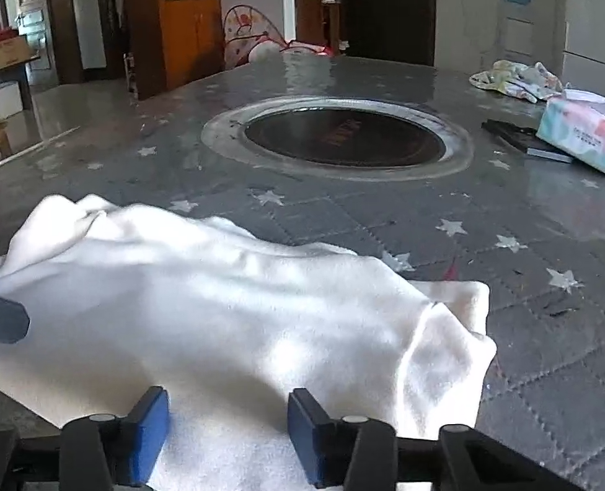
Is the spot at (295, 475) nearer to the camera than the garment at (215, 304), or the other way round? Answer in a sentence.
Between the garment at (215, 304) and the spot at (295, 475), the lens is nearest to the spot at (295, 475).
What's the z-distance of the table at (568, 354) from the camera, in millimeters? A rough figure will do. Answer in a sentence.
The table at (568, 354) is at a depth of 223 millimeters.
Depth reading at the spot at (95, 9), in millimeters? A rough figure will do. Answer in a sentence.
The photo places the spot at (95, 9) at a depth of 3917 millimeters.
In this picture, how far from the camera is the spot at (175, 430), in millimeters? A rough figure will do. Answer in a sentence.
The camera depth at the spot at (175, 430) is 150 millimeters.
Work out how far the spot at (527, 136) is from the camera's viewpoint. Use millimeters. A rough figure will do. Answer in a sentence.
Seen from the camera, the spot at (527, 136) lies at a depth of 547 millimeters.
